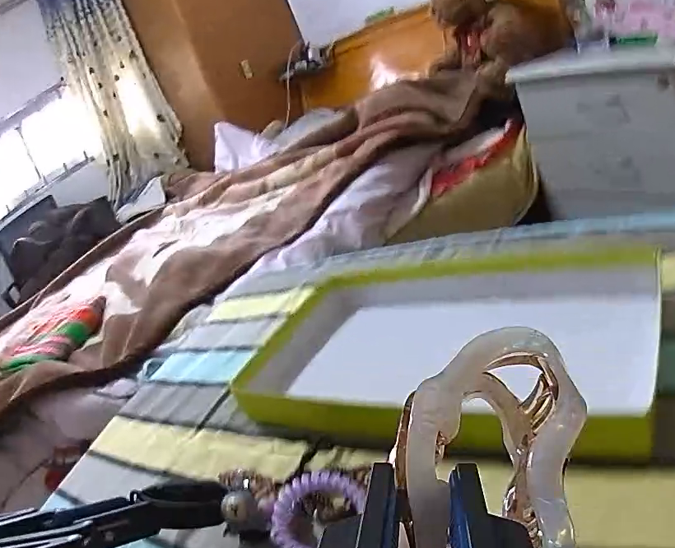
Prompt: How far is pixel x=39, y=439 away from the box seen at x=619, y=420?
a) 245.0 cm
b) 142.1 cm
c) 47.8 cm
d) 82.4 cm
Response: d

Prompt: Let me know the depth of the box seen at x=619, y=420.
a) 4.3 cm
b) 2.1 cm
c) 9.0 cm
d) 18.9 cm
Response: d

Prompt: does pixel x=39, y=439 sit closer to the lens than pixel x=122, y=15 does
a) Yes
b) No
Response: a

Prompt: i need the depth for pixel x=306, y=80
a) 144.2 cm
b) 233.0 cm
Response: b

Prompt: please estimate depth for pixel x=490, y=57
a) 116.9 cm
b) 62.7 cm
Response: a

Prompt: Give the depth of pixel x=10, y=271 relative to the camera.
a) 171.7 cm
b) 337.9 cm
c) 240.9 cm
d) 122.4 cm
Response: c

